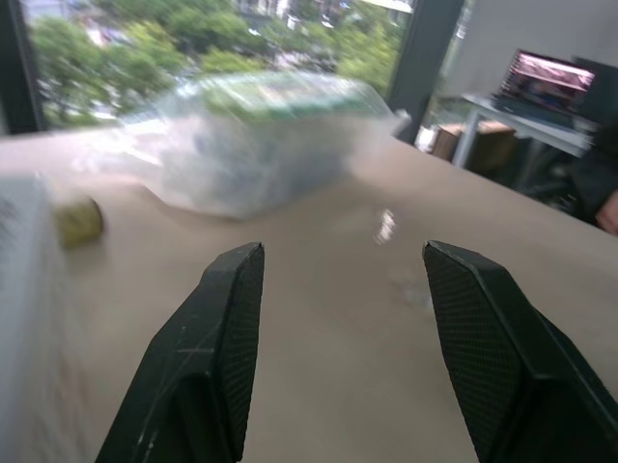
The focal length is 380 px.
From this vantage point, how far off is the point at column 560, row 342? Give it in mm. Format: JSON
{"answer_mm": 63}
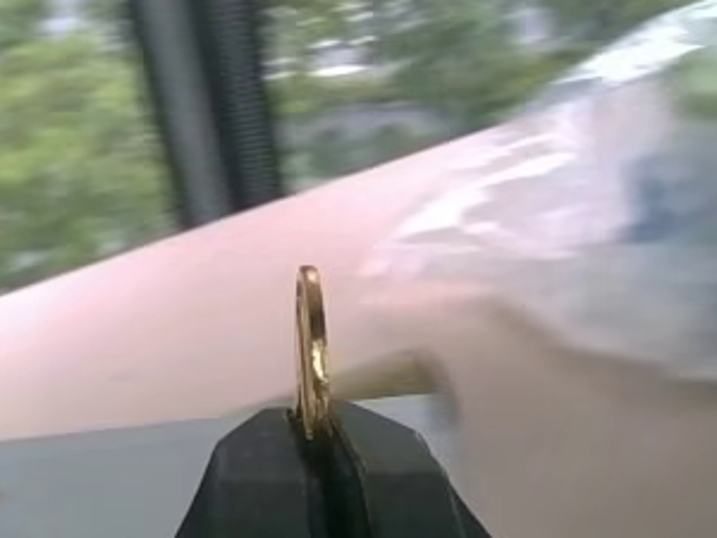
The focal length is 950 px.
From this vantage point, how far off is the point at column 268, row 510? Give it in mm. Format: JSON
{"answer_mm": 72}
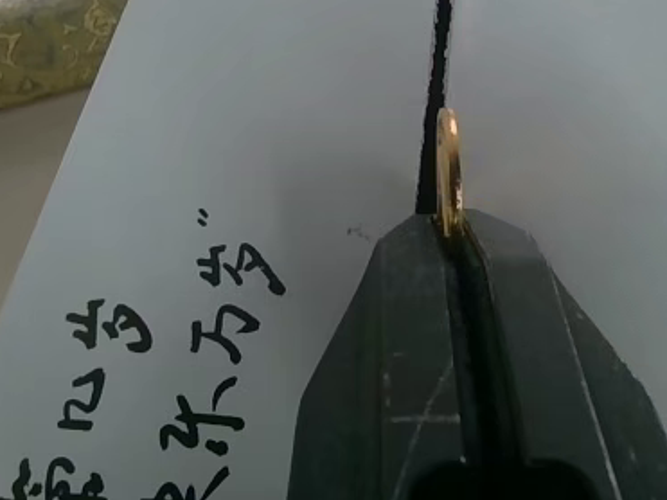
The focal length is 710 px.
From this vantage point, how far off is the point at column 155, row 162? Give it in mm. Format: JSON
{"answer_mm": 121}
